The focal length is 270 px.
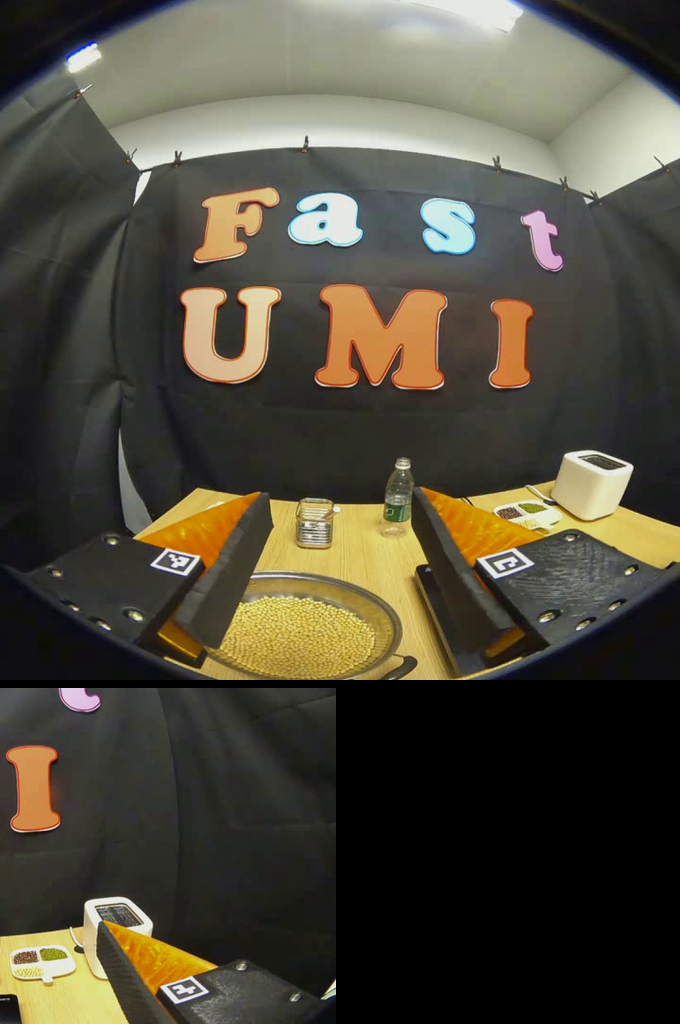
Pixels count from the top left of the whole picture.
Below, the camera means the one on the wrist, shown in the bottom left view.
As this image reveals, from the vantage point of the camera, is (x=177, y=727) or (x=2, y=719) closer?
(x=2, y=719)

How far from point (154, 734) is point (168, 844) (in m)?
0.478

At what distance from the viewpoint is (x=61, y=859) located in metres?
0.834

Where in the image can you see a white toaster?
(116, 919)

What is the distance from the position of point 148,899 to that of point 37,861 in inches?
17.64

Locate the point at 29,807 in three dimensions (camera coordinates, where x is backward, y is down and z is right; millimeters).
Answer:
(-741, -174, -432)

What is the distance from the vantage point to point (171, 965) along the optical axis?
0.115m

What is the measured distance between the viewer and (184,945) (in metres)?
1.028

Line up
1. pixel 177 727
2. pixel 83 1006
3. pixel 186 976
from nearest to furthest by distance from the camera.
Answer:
pixel 186 976
pixel 83 1006
pixel 177 727

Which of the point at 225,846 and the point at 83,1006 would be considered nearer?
the point at 83,1006

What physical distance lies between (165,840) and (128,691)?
0.679 m

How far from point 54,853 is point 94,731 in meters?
0.512

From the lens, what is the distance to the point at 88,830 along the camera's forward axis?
86.9cm

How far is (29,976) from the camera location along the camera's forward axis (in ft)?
1.664

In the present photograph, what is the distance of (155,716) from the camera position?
961 millimetres

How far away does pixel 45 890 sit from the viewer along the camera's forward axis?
82.0cm

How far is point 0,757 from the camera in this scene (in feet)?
2.146

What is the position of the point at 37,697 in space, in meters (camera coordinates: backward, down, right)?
(-0.688, -0.624, -0.391)
